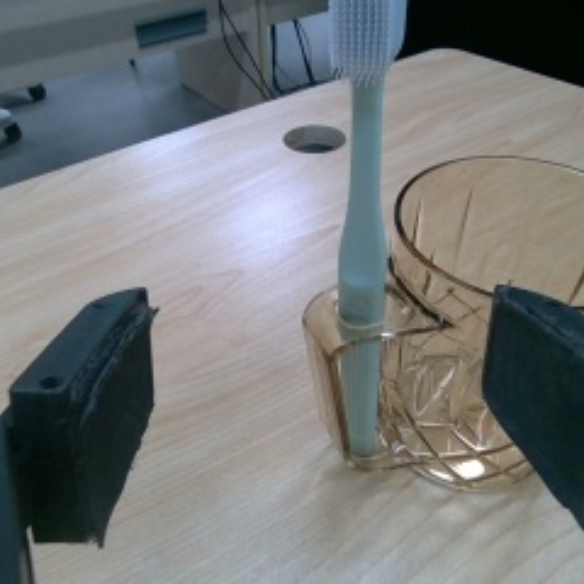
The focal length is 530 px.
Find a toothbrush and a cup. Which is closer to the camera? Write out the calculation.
Toothbrush: pixel (363, 249), depth ≈ 13.0 cm
Cup: pixel (507, 220), depth ≈ 19.7 cm
Compare the depths: 13.0 < 19.7
Closer: toothbrush
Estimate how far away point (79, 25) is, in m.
1.314
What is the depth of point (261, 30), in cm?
157.2
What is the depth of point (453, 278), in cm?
13.6
